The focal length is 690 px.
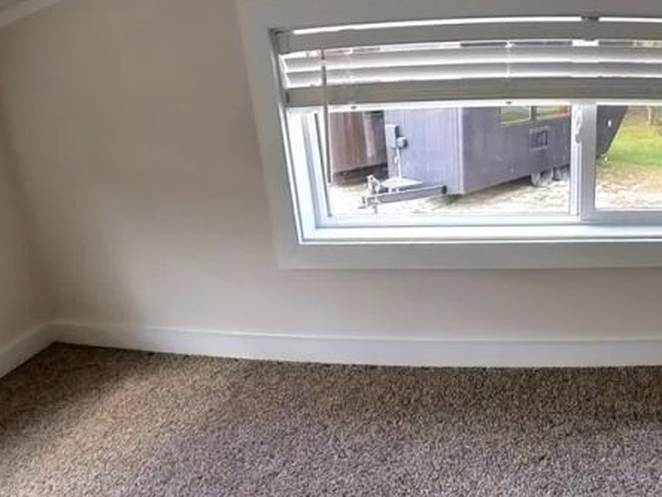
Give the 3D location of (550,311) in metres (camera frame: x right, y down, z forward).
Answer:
(0.73, 0.21, 2.20)

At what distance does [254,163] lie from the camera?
92.1 inches

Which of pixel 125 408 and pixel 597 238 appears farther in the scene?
pixel 125 408

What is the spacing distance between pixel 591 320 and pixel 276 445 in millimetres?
1021

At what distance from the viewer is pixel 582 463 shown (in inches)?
70.0

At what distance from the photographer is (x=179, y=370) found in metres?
2.62

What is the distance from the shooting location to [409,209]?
7.77 feet

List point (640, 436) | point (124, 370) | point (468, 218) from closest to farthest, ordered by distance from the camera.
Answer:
1. point (640, 436)
2. point (468, 218)
3. point (124, 370)

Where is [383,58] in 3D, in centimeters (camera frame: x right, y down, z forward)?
(17, -55, 207)

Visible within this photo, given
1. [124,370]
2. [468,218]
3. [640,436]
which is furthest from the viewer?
[124,370]

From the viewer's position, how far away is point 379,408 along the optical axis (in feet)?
7.26

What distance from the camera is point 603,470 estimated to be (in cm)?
173

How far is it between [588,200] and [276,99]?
3.27ft

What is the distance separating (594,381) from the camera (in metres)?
2.13

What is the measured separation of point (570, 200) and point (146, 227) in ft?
4.55

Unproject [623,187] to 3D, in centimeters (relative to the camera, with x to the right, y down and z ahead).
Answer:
(96, -20, 210)

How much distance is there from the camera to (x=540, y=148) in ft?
7.08

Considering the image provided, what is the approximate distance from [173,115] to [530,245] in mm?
1156

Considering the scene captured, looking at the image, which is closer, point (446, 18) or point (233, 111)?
point (446, 18)

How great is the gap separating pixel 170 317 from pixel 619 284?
155 cm

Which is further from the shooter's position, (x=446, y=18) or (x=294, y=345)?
(x=294, y=345)

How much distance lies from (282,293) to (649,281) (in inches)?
48.3

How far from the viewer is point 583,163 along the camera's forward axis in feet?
6.73
